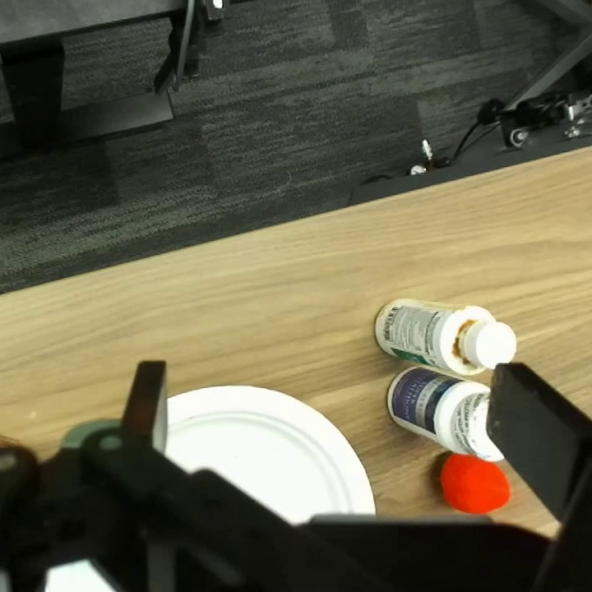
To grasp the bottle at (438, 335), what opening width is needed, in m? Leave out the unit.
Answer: 0.038
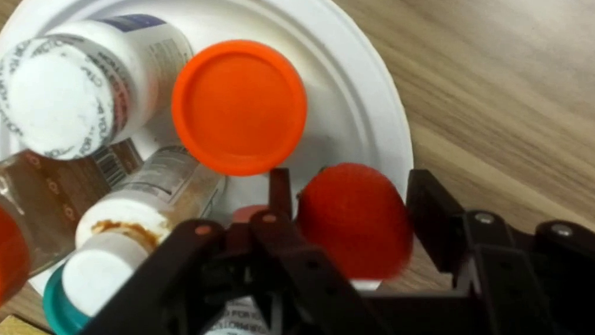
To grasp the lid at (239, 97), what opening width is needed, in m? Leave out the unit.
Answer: 0.049
